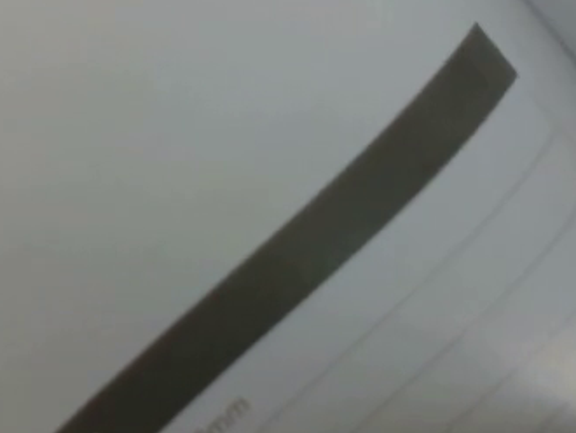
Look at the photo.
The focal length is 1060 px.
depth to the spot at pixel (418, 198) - 10.7 centimeters.
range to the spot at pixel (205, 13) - 9.9 centimeters.
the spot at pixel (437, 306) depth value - 10.6 centimeters.
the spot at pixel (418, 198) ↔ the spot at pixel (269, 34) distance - 2.2 centimeters.
